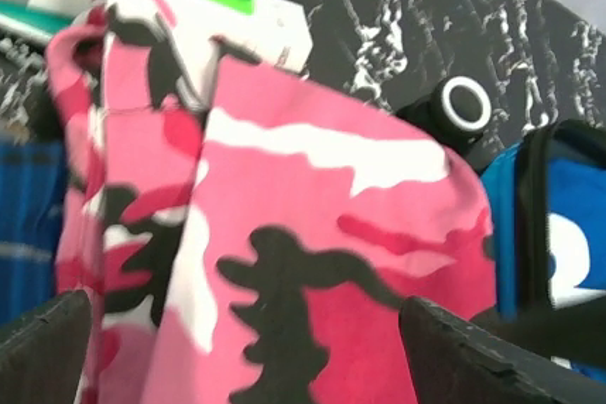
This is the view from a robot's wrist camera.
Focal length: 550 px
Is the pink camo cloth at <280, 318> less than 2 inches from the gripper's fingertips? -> No.
